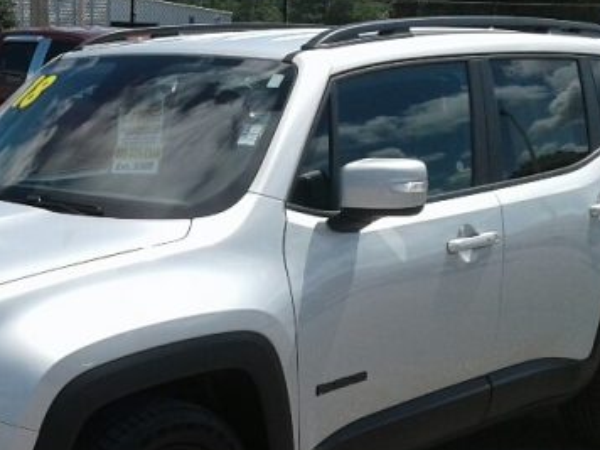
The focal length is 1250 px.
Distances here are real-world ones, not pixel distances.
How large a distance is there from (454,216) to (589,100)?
4.04 ft

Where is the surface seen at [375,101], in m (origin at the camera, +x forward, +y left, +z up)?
(4.40, -0.26, 0.43)

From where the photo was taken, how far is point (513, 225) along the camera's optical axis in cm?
473

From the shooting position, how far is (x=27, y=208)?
3960mm

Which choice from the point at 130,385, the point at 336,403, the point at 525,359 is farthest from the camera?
the point at 525,359

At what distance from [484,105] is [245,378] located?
168cm

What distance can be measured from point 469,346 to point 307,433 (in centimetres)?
89

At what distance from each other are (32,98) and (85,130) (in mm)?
467

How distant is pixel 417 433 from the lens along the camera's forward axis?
4.37 m

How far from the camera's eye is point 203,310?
3.55 m

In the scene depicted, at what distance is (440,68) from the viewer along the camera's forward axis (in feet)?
15.4

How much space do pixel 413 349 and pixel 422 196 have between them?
611mm

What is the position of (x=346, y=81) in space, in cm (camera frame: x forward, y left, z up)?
(431, -15, 49)

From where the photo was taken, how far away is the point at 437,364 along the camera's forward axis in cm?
444

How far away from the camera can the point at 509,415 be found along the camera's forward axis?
490 centimetres

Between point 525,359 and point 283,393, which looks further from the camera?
point 525,359

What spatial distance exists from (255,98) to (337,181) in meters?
0.39

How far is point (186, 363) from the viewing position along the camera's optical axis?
3.48 meters

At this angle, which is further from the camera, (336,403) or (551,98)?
(551,98)

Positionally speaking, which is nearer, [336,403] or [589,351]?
[336,403]

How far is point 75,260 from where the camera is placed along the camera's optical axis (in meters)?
3.44

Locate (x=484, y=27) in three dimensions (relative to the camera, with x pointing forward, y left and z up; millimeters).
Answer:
(5221, -743, 801)

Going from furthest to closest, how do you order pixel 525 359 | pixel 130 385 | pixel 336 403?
pixel 525 359 → pixel 336 403 → pixel 130 385
